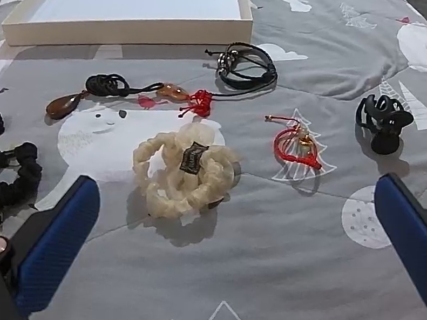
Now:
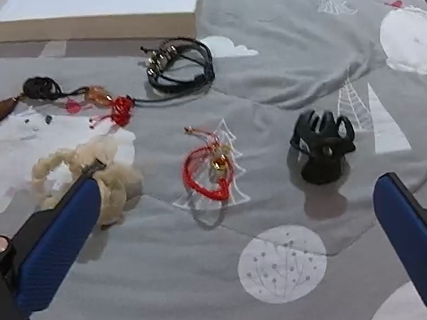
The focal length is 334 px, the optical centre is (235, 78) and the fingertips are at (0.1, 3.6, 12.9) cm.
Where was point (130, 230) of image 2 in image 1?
[238, 205]
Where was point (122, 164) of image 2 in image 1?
[221, 146]
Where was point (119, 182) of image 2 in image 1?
[225, 160]
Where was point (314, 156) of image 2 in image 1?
[381, 129]
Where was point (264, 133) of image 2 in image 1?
[332, 118]
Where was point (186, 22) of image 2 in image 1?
[245, 29]
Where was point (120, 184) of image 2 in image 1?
[227, 162]
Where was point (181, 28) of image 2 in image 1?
[239, 34]
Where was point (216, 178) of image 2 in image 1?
[304, 154]
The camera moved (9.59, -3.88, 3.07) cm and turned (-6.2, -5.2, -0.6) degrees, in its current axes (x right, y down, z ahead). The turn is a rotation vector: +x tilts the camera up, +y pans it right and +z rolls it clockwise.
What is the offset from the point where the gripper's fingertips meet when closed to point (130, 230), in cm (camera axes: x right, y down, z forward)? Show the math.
Match in image 1: (238, 205)
Lens distortion: too large to triangulate
Depth ~ 20.7 cm
Right of the camera ~ -7.3 cm
Down from the camera ~ 10.6 cm
Offset = (right, down, depth) - fingertips = (-7.3, 10.6, 20.7) - (0.1, 3.6, 12.9) = (-7.4, 7.0, 7.8) cm
Would the fingertips close on that exact spot? no
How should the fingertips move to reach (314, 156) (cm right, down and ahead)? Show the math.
Match in image 1: (381, 129)
Lens distortion: too large to triangulate
Depth ~ 22.8 cm
Right of the camera ~ 5.7 cm
Down from the camera ~ 5.6 cm
Offset = (right, down, depth) - fingertips = (5.7, 5.6, 22.8) - (0.1, 3.6, 12.9) = (5.6, 2.0, 9.9) cm
Would the fingertips close on that exact spot? no
